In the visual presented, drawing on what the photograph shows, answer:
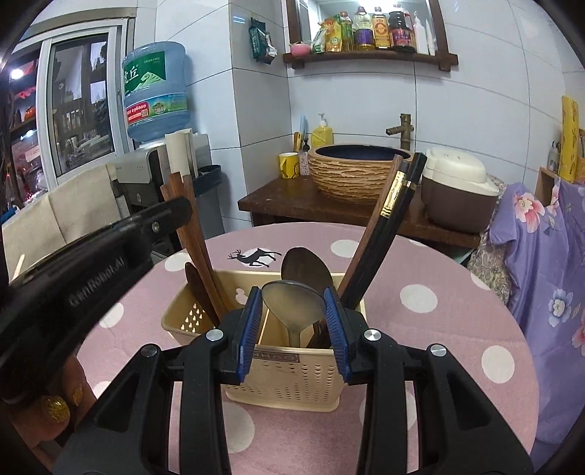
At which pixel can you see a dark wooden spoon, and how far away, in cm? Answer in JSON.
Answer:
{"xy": [306, 263], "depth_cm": 15.1}

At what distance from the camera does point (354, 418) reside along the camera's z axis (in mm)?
177

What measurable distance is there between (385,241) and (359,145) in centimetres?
83.4

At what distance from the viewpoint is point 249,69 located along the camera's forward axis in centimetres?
66.1

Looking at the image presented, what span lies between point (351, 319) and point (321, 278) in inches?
2.57

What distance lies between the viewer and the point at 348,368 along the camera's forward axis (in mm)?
65

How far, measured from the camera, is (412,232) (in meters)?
0.54

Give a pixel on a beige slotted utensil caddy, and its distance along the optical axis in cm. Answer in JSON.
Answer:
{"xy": [285, 379], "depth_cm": 14.7}

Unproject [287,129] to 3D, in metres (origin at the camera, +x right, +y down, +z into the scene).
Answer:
(-0.025, -0.510, 0.993)

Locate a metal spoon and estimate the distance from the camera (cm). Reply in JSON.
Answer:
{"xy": [292, 306], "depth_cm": 12.7}

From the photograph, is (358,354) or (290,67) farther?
(290,67)

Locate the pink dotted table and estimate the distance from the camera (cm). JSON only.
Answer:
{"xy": [421, 263], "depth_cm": 39.7}

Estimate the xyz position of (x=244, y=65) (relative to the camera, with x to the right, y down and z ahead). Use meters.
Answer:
(-0.178, -0.617, 0.628)

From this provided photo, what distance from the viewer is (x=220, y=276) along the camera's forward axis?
0.19 meters

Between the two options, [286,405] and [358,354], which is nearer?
[358,354]

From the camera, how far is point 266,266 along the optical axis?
0.44m

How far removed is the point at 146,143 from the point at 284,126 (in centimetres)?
60.9

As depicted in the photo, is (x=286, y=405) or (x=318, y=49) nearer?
(x=286, y=405)

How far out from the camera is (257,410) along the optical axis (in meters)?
0.20

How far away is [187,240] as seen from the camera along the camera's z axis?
0.16 meters

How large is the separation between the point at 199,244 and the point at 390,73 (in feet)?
3.25
